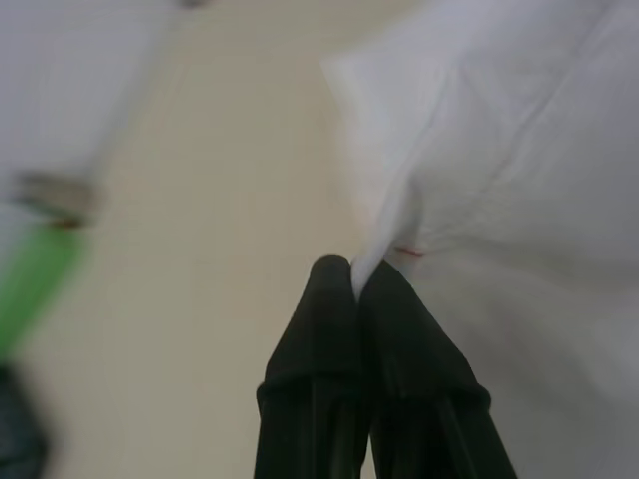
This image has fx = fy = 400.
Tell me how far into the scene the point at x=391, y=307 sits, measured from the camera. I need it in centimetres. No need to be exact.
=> 7 centimetres
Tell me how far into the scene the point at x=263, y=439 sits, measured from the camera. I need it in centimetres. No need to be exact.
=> 6 centimetres
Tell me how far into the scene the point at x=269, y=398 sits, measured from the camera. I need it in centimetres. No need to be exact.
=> 6 centimetres
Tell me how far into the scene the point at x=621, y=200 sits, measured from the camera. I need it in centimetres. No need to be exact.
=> 14 centimetres
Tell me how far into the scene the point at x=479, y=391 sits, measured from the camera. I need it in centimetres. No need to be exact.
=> 6 centimetres
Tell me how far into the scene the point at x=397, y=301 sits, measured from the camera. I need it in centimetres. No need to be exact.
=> 7 centimetres
